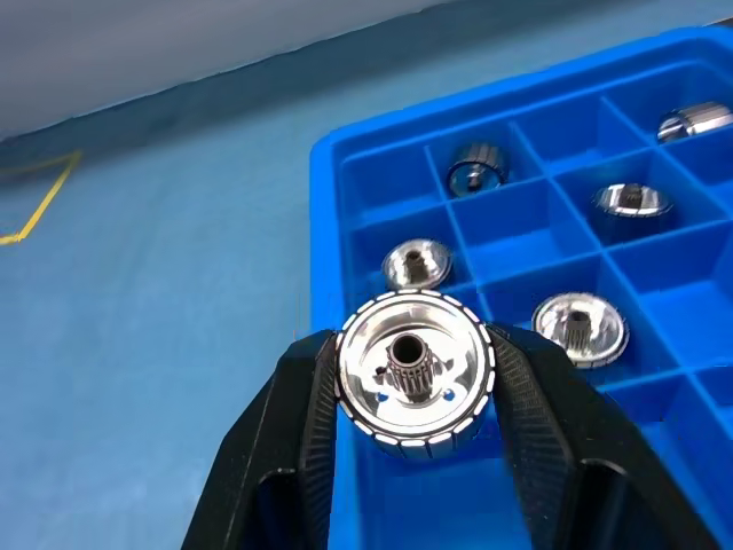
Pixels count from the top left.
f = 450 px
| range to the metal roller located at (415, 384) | 9.7 cm |
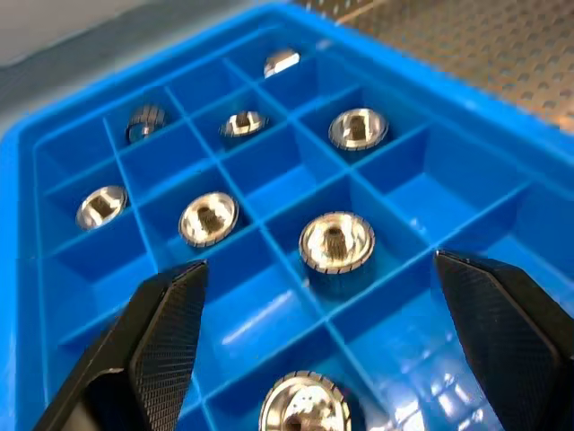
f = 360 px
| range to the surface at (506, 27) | 29.3 cm |
